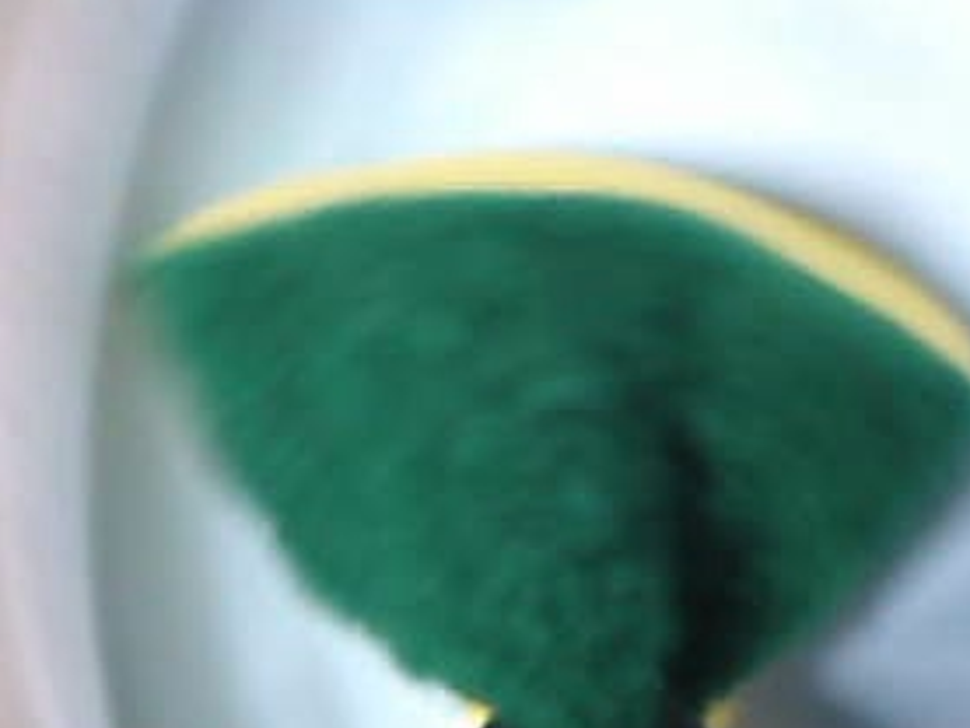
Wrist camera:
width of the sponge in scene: 7.6 cm.
